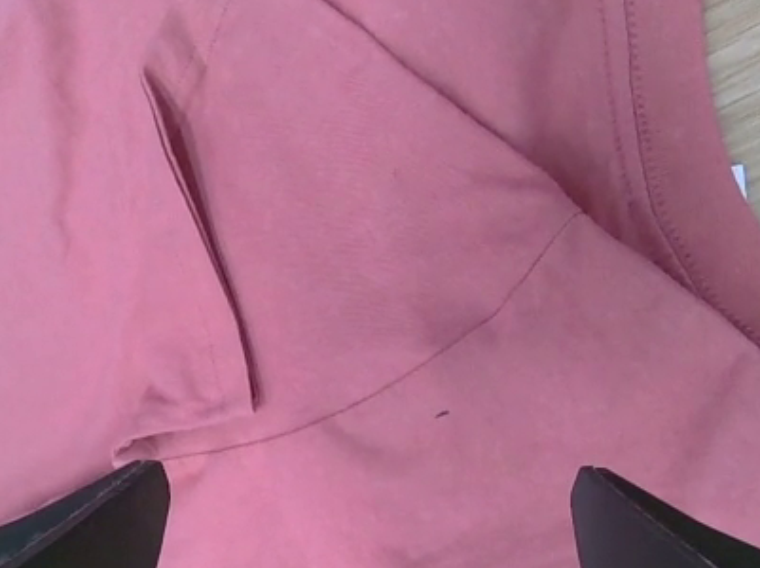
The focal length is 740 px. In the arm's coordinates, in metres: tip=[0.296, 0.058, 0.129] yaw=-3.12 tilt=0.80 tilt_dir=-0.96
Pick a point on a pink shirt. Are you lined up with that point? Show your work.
Pink shirt: at (368, 233)
Going straight down, the gripper lands at: (541, 377)
Gap right in the image ≈ -0.065 m
Gap up in the image ≈ 0.045 m
Image right, in the arm's axes = (cos(yaw), sin(yaw)) = (cos(-3.12), sin(-3.12)) = (-1.000, -0.022)
Image up, in the arm's axes = (-sin(yaw), cos(yaw)) = (0.022, -1.000)
Move = gap right × image right + gap up × image up = -0.065 × (-1.000, -0.022) + 0.045 × (0.022, -1.000) = (0.066, -0.044) m
Goal = tip + move = (0.296, 0.058) + (0.066, -0.044) = (0.362, 0.014) m
Distance to move = √(0.066² + (-0.044)²) = 0.079 m
Lined up (within 0.02 m)? 0.079 ≥ 0.02, so no
